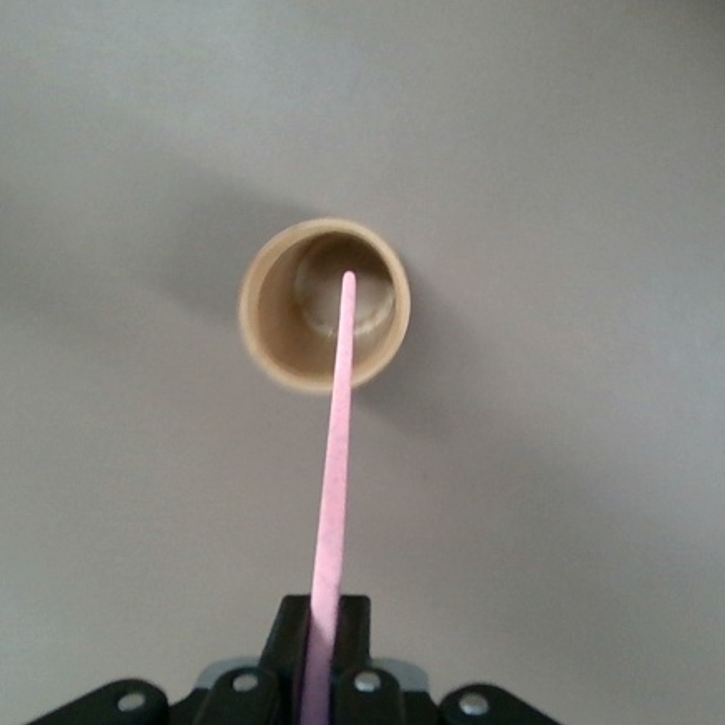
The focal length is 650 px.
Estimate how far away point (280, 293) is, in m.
0.394
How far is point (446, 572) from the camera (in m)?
0.478
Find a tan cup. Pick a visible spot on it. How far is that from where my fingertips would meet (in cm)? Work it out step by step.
Where the fingertips would meet: at (327, 636), depth ≈ 16.4 cm
Tan cup: at (290, 290), depth ≈ 41.1 cm
Ahead = object depth − fingertip depth = 41.1 − 16.4 = 24.7 cm
Right of the fingertips ≈ -4.0 cm
Down from the fingertips ≈ -13.1 cm
Straight-line distance = √(ahead² + right² + down²) = √(24.7² + (-4.0)² + (-13.1)²) = 28.2 cm
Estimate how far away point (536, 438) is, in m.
0.448
